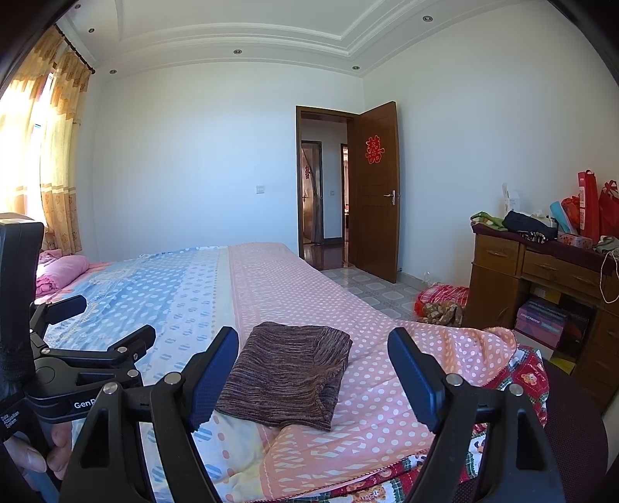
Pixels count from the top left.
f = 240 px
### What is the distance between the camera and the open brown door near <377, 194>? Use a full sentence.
Seen from the camera, the open brown door near <377, 194> lies at a depth of 2.514 m.

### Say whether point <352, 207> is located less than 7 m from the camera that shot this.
Yes

